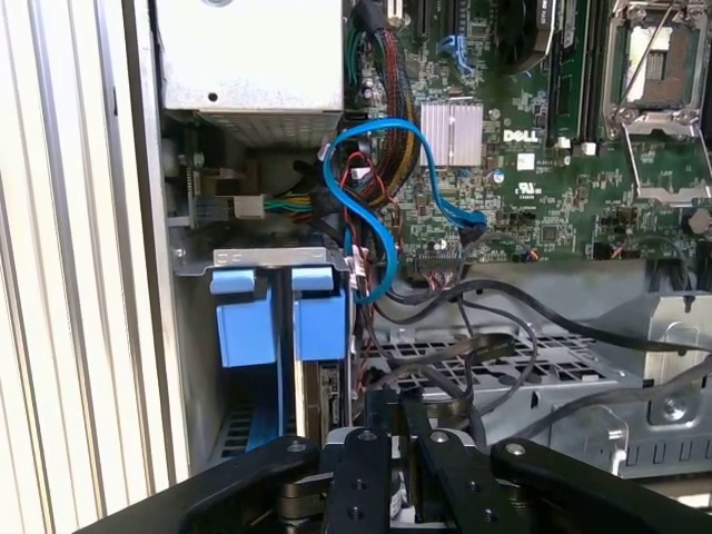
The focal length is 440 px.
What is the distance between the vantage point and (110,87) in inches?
11.44

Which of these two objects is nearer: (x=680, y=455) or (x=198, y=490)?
(x=198, y=490)

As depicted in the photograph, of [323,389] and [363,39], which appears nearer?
[323,389]

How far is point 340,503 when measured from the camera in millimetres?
80

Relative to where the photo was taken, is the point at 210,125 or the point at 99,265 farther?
the point at 99,265

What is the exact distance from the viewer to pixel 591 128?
0.30 metres

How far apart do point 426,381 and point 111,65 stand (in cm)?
29.1

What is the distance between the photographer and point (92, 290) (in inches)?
12.17

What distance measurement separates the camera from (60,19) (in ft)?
0.92

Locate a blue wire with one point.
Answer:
[372,217]

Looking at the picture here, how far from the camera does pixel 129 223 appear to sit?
30.6 centimetres

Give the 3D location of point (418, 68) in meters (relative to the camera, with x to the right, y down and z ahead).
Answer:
(0.043, -0.138, 0.296)

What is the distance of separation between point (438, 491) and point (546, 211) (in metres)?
0.29

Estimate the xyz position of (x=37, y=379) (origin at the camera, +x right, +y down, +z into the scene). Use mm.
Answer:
(-229, 77, 313)

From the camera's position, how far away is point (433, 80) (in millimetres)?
299

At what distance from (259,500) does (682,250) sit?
1.268 ft

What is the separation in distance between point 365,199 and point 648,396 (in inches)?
7.28

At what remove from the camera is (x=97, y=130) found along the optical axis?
293 millimetres
